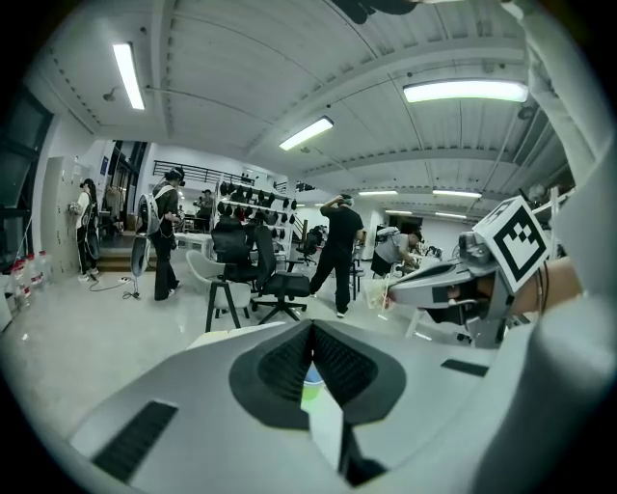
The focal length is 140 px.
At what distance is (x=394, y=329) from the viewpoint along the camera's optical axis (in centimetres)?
155.6

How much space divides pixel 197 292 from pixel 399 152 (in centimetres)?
421.3

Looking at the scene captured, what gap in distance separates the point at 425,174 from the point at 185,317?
5.061 m

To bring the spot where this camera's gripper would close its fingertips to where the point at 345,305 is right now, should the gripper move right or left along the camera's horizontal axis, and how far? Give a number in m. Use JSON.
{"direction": "right", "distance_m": 0.479}

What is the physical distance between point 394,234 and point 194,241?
3.154m

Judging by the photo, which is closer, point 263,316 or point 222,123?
point 263,316

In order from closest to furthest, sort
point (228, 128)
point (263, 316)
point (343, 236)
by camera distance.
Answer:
1. point (263, 316)
2. point (343, 236)
3. point (228, 128)

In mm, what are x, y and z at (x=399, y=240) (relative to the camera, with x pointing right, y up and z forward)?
(1554, 119, 2256)

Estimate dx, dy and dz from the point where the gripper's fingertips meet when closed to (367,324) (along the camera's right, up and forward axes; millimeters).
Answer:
(739, -922, 1534)

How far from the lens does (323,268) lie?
1950mm

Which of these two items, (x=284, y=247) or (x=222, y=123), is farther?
(x=284, y=247)

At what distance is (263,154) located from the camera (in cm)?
329.3

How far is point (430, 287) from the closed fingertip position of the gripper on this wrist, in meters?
0.129

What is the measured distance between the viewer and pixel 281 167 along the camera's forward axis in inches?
149.09

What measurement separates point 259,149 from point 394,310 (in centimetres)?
432.0

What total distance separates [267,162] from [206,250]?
2.945 m

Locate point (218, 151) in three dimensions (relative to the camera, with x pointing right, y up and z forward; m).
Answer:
(-2.120, 2.252, 2.738)

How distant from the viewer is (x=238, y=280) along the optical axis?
1.371 metres

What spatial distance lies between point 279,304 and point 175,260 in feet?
9.731

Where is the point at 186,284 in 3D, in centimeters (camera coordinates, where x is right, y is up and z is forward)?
(-191.4, -57.3, 185.8)

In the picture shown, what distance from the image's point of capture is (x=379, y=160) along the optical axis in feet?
8.508

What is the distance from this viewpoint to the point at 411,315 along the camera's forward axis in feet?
6.201

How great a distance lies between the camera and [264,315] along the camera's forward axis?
158.2cm

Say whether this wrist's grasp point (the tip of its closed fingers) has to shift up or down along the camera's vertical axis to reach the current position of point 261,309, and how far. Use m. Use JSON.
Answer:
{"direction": "down", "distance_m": 0.714}

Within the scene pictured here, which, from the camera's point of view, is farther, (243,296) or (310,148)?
(310,148)

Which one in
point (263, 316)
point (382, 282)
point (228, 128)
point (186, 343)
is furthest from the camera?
point (228, 128)

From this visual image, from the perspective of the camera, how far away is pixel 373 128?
6.108 feet
